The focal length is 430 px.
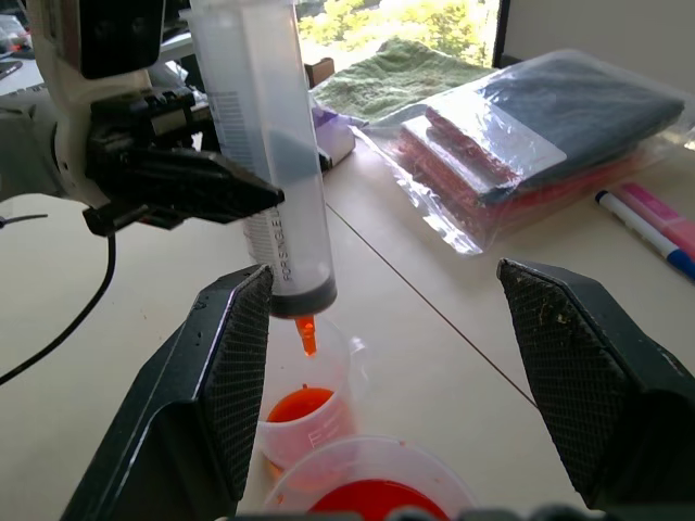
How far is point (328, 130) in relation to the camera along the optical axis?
0.508m

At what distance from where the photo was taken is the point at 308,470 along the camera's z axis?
18.1 centimetres

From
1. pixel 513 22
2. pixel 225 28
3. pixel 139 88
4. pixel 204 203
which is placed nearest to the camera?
pixel 225 28

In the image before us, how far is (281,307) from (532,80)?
455 mm

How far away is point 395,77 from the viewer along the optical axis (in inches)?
27.30

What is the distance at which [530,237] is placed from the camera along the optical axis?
16.28 inches

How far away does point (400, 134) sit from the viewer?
0.517 meters

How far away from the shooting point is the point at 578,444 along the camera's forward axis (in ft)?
0.229

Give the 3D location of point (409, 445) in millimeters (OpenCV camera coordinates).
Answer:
(29, 78, 179)

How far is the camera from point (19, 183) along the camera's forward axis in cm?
22.9

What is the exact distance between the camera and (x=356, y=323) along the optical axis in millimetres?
363

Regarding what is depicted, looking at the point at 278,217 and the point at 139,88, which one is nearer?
the point at 278,217

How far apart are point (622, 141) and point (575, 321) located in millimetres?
448

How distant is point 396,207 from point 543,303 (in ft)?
1.300

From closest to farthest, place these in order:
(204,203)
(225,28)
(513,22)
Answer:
(225,28) → (204,203) → (513,22)

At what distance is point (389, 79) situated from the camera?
687mm

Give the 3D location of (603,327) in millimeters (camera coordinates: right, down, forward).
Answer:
(40, 10, 66)

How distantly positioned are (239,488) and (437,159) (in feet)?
1.414

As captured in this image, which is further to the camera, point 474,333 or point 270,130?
point 474,333

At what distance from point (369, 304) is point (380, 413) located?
3.98 inches

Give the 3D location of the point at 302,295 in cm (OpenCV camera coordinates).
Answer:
(-1.8, 1.7, 19.8)

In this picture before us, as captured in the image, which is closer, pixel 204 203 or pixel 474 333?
pixel 204 203
